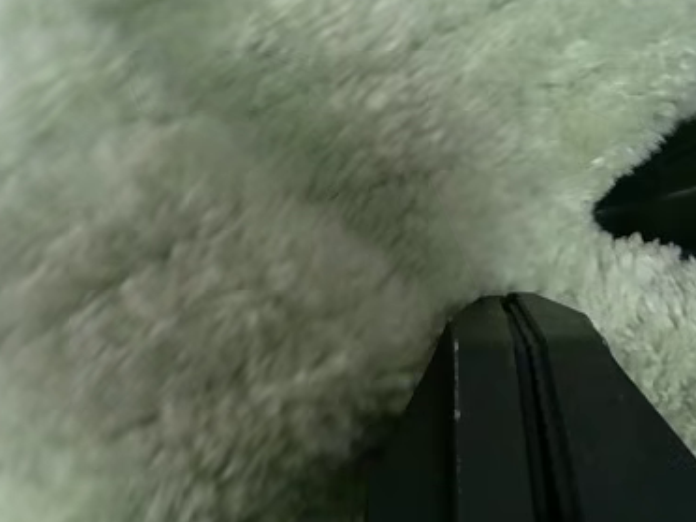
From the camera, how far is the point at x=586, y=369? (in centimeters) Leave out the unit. 7.0
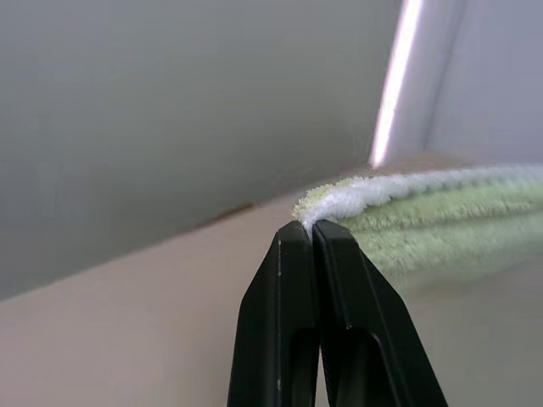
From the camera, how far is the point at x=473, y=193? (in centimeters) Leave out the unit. 12.3
